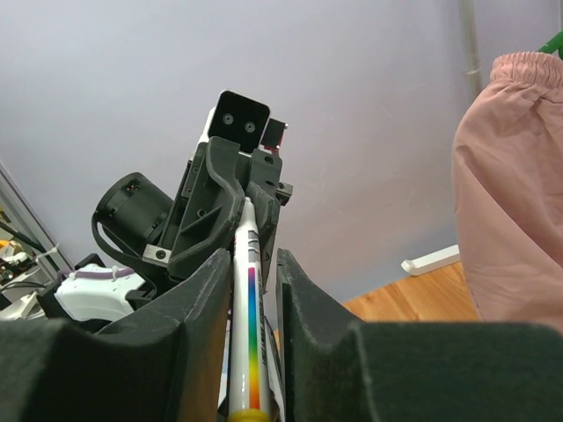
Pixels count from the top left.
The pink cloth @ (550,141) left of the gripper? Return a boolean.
False
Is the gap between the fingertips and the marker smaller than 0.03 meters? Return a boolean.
False
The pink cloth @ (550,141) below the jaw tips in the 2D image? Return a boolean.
False.
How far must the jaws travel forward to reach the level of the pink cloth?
0.216 meters.
